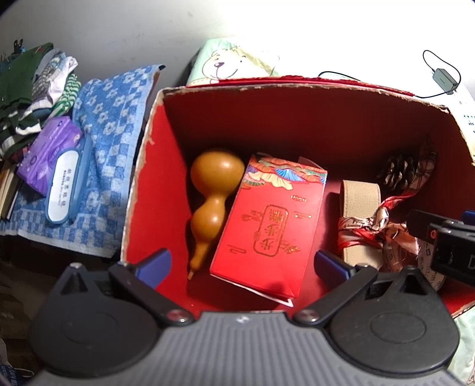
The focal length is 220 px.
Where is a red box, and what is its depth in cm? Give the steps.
Location: (263, 254)
Edge pixels: (230, 212), (313, 239)
Apparent size = √((313 − 230)² + (239 − 212)²) = 87 px
True size ≈ 7.8 cm
Distance from the camera = focal length × true size ÷ apparent size = 220 × 7.8 ÷ 87 = 19.7 cm
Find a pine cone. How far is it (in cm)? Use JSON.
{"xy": [398, 173], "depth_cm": 21.0}
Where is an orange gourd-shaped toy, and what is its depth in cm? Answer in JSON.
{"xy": [216, 172], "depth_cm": 21.0}
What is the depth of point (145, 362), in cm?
3.9
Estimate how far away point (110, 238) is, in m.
0.265
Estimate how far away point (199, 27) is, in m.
0.387
